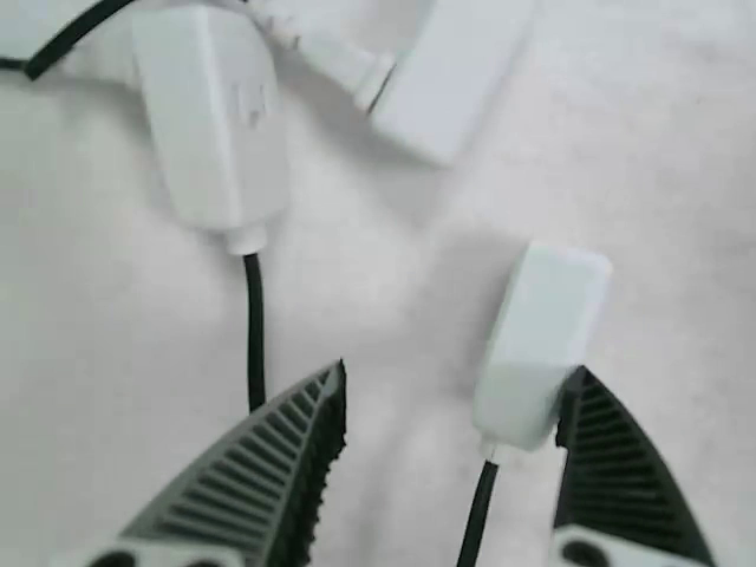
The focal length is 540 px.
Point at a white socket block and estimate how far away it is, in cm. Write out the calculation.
Position in the image: (538, 331)
Endpoints: (495, 464), (571, 249)
Span in pixels = sqrt((571 - 495)^2 + (464 - 249)^2) = 228 px
Physical span ≈ 5.7 cm
Distance = focal length * physical span / span in pixels = 540 * 5.7 / 228 = 13.5 cm
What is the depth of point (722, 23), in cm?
11.0
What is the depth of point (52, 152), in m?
0.124
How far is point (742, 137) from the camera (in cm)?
11.8
